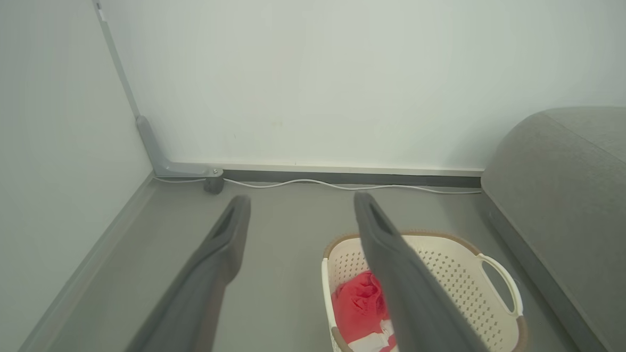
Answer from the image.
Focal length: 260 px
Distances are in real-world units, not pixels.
distance pixel [95, 276] to pixel [425, 50]	958 mm
distance from pixel [164, 230] to pixel [386, 112]	697 mm
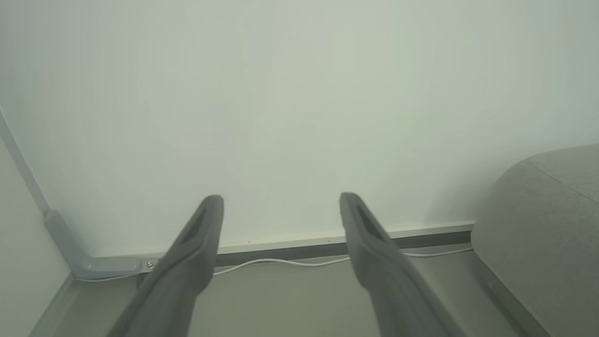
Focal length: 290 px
distance pixel [24, 303] to pixel [358, 331]	684 mm
distance from pixel [492, 113] to pixel [351, 317]	551 mm
